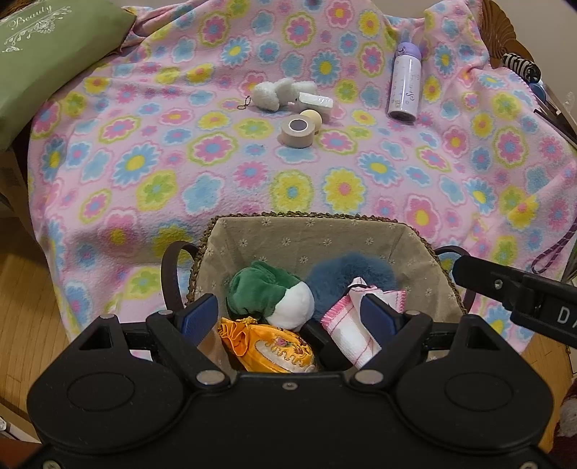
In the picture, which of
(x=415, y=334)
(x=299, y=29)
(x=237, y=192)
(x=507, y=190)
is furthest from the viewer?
(x=299, y=29)

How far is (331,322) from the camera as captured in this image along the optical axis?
199 millimetres

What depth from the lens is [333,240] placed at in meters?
0.30

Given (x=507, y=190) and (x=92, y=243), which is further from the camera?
(x=507, y=190)

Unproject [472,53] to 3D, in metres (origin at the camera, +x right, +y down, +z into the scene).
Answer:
(0.410, -0.413, 0.400)

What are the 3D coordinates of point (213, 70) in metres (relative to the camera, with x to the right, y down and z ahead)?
(-0.157, -0.330, 0.448)

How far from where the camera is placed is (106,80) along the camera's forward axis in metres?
0.35

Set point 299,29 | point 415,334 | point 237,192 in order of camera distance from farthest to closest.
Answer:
point 299,29, point 237,192, point 415,334

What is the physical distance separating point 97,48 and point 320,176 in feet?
1.69

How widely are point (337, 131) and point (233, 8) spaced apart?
0.35 m

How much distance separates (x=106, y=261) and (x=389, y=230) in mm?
338

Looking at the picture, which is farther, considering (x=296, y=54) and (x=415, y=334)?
(x=296, y=54)

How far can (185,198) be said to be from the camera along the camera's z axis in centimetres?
28.3

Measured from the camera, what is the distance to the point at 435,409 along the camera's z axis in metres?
0.04

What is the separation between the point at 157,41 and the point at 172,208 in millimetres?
449

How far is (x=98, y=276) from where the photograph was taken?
10.38 inches

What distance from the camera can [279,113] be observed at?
0.45 metres

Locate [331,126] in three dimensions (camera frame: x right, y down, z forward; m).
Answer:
(0.070, -0.188, 0.436)

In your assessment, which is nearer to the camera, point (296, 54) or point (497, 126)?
point (497, 126)

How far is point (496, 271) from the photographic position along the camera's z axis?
10.0cm

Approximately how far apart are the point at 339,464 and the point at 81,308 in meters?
0.35

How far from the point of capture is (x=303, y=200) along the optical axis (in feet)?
0.99

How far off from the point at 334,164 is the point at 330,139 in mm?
86
